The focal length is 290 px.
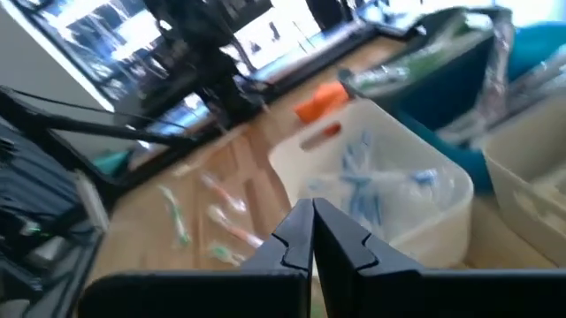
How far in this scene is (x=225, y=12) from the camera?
1.524ft

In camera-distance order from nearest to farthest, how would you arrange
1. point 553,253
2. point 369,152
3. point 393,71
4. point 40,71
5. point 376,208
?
point 553,253 < point 376,208 < point 369,152 < point 393,71 < point 40,71

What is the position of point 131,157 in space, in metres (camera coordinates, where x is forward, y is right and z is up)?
(0.770, -0.428, 0.002)

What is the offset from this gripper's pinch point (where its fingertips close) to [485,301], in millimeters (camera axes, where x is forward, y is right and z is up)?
(-74, 14, 1)

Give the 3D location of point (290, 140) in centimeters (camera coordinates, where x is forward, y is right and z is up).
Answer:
(35.6, 0.2, 2.2)

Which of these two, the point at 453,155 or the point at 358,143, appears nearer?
the point at 453,155

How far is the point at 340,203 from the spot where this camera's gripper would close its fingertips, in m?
0.210

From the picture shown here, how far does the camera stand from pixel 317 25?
11.135 ft

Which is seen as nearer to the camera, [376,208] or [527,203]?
[527,203]

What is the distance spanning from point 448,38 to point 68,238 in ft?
2.816

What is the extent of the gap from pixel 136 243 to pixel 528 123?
557 mm

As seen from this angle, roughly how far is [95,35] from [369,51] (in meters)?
3.414

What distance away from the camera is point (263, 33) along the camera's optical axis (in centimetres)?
342.9

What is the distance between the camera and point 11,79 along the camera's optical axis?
271.3 centimetres

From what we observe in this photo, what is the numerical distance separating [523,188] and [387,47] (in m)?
0.480

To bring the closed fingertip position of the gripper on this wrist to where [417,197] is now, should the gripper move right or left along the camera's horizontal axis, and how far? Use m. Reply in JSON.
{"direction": "right", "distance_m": 0.089}

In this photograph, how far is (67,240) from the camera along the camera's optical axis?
65.1 cm

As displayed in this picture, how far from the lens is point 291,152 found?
1.176ft

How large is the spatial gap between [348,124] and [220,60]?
372mm

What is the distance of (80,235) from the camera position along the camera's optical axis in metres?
0.631

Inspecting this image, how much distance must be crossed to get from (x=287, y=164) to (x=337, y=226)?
0.917 ft

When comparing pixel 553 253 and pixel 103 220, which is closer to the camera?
pixel 553 253

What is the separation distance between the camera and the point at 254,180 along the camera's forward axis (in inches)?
18.50

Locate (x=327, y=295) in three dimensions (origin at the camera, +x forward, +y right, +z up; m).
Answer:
(0.080, 0.011, -0.039)

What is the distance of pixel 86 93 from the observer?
309.4 centimetres

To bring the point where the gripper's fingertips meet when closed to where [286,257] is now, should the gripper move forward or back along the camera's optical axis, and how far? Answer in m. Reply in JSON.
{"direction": "back", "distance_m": 0.047}

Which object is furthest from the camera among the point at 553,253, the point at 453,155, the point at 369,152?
the point at 369,152
